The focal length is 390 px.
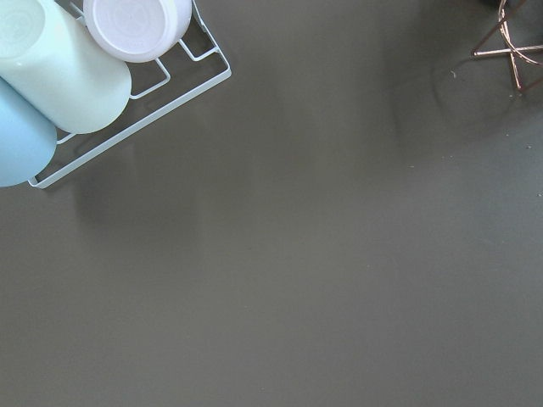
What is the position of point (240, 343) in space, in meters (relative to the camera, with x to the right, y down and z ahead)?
(-0.030, 0.132, 0.376)

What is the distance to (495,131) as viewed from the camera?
394 millimetres

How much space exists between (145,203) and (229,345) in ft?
0.529

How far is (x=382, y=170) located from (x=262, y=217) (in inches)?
5.02

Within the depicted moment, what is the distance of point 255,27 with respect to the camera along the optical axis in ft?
1.345

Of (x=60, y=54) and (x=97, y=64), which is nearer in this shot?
(x=60, y=54)

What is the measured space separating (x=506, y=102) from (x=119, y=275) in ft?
1.386

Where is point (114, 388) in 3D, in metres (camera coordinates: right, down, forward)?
(-0.149, 0.174, 0.374)

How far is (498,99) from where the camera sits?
398mm

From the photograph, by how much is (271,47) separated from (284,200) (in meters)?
0.159

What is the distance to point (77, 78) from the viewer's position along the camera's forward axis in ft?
0.902

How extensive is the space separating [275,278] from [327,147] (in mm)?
140

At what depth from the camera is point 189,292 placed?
38.2 centimetres

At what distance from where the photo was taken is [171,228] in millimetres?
389

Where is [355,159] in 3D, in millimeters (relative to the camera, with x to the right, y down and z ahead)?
(83, -46, 393)

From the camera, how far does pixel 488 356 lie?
0.368 m

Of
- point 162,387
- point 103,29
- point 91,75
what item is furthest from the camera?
point 162,387

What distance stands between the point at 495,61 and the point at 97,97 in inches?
14.99

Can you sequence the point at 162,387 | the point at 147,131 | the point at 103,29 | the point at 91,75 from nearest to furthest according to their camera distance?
1. the point at 103,29
2. the point at 91,75
3. the point at 162,387
4. the point at 147,131

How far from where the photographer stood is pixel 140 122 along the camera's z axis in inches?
15.54

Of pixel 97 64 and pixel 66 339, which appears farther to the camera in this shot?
pixel 66 339

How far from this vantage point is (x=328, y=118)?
398 millimetres

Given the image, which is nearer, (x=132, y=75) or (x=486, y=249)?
(x=486, y=249)
